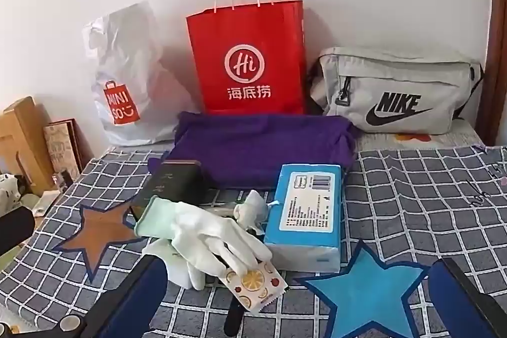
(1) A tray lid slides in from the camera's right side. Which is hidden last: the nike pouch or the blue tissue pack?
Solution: The blue tissue pack.
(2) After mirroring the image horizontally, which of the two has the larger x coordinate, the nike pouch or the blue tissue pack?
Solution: The blue tissue pack.
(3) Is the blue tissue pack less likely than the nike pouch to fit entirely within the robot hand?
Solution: No.
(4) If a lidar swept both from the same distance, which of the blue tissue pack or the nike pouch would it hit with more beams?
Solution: The nike pouch.
